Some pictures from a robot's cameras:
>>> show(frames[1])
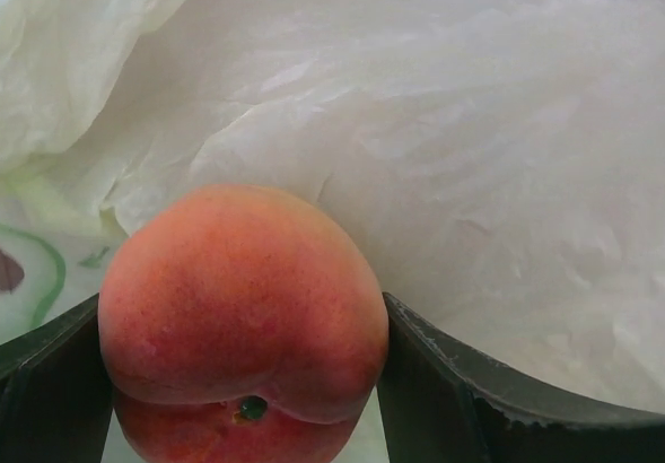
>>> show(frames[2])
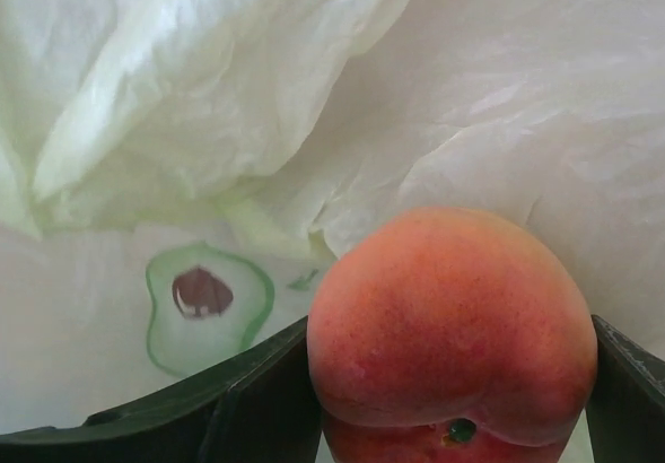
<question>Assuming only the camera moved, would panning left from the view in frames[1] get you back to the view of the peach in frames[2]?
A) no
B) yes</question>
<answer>B)</answer>
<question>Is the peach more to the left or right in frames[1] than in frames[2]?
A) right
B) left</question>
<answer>B)</answer>
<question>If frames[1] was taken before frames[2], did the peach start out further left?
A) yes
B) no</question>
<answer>A)</answer>
